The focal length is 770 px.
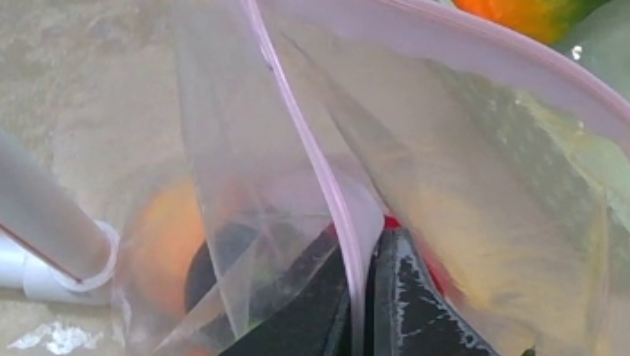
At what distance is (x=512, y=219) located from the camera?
42.3cm

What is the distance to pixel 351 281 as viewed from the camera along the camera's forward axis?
11.4 cm

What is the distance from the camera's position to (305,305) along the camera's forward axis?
0.343ft

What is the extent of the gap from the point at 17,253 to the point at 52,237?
9.3cm

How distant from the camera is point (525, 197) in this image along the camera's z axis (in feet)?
1.40

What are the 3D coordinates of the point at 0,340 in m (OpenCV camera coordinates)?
(-0.150, 0.078, 0.403)

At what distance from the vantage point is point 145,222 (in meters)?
0.42

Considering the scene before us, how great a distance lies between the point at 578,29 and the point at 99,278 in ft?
1.03

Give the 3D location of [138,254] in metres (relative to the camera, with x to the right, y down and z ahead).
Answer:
(-0.088, 0.039, 0.415)

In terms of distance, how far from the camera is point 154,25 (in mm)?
467

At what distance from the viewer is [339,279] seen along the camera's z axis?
0.12 metres

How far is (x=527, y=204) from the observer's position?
42.6 centimetres

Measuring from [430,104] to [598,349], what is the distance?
6.41 inches

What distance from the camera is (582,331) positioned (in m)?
0.40

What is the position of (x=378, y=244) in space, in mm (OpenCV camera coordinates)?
(11, 11, 134)
